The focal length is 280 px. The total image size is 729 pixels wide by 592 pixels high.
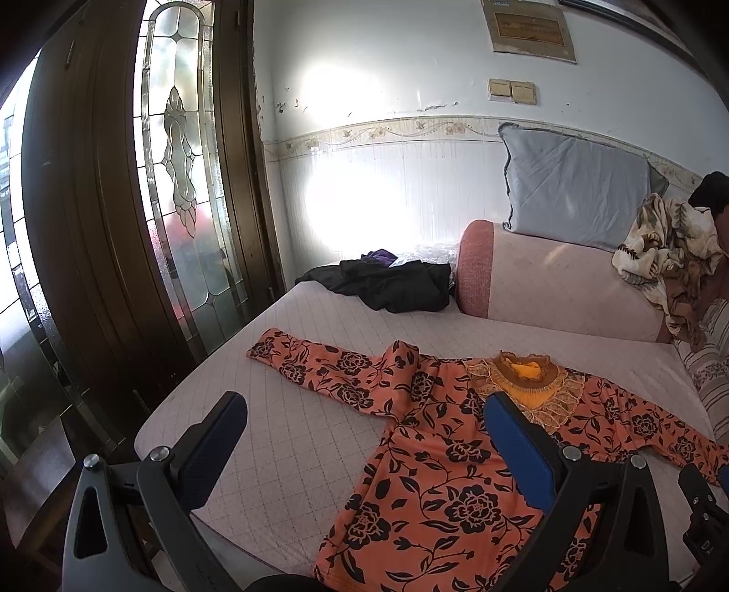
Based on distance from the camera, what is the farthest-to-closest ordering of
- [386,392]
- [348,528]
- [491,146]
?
[491,146]
[386,392]
[348,528]

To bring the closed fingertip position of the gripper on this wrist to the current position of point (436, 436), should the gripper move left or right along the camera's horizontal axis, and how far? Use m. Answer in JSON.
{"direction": "right", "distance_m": 0.113}

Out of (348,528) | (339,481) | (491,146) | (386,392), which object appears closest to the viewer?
(348,528)

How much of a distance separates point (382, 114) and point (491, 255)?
0.666m

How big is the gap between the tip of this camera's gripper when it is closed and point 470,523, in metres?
0.304

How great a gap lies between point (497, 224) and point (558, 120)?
47.0 centimetres

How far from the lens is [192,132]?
713 mm

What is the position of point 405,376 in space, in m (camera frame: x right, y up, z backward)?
(0.077, -0.113, -0.485)

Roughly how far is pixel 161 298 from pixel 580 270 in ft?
4.127

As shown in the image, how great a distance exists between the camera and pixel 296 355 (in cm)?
59.0

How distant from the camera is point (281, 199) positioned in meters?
1.208

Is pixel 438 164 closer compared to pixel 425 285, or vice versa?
pixel 425 285

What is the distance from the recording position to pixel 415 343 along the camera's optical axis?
2.092ft

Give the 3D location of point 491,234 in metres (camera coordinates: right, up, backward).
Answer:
(0.391, 0.235, -0.761)

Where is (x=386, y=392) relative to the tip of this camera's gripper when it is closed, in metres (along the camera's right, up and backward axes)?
(0.041, -0.103, -0.336)

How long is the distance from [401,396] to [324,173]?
0.985 metres

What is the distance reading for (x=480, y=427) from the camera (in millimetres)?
410

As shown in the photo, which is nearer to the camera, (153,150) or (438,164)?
(153,150)

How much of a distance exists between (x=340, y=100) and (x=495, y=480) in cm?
125.8

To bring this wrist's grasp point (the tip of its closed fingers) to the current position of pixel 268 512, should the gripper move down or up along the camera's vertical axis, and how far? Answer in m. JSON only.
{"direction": "down", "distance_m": 0.238}

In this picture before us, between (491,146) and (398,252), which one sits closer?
(491,146)

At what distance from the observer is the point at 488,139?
2.464 ft

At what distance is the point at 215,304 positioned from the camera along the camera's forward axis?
3.313 ft

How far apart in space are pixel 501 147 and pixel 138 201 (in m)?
1.166

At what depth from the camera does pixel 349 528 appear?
0.900 ft

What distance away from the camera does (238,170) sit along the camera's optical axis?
0.964 m

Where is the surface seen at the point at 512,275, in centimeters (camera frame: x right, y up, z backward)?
(41.0, 10.0, -68.2)
